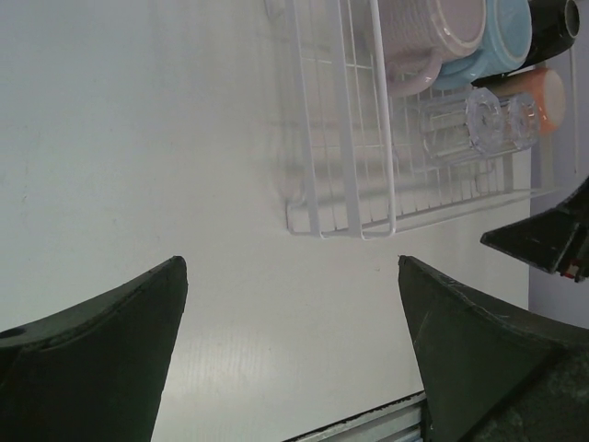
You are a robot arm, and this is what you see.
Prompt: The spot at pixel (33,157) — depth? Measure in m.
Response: 0.252 m

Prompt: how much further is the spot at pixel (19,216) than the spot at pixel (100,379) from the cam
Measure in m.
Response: 0.164 m

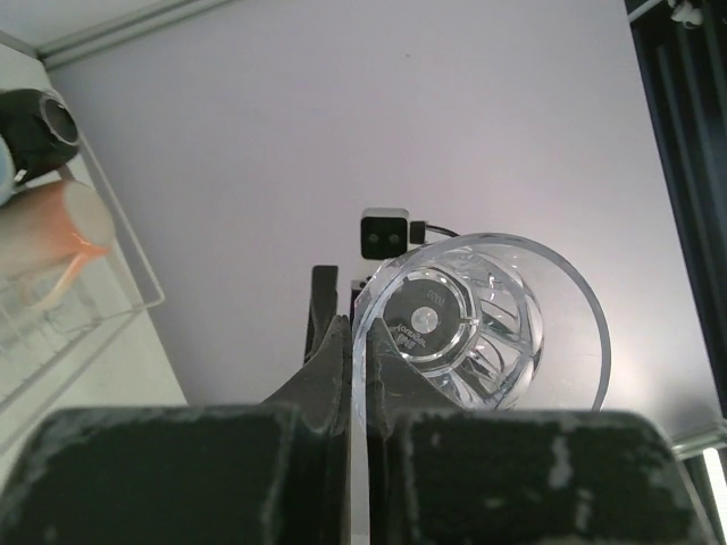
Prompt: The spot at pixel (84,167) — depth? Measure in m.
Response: 0.708 m

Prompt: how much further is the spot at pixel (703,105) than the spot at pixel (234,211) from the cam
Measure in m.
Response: 1.087 m

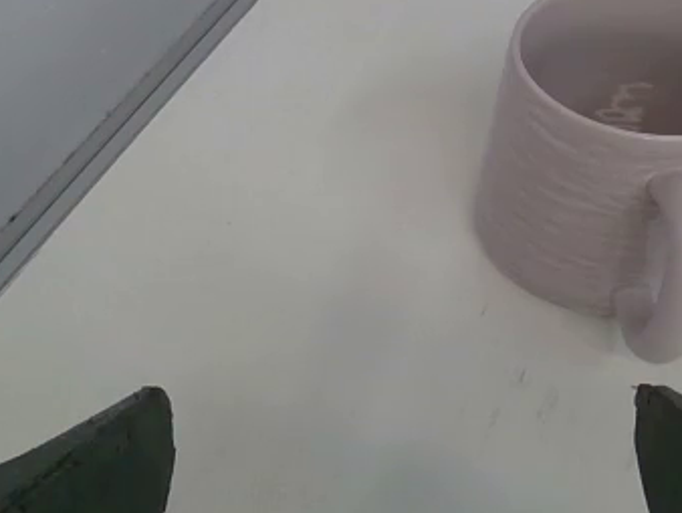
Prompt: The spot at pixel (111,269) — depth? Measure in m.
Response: 0.321 m

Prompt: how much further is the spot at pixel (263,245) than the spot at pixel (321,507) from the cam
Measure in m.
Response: 0.074 m

